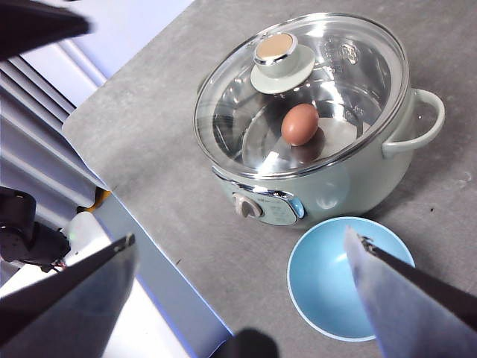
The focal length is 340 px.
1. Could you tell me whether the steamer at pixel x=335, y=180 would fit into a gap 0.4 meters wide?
yes
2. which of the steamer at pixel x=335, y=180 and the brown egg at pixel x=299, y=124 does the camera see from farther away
It would be the brown egg.
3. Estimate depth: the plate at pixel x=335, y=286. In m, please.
I'd estimate 0.365 meters.
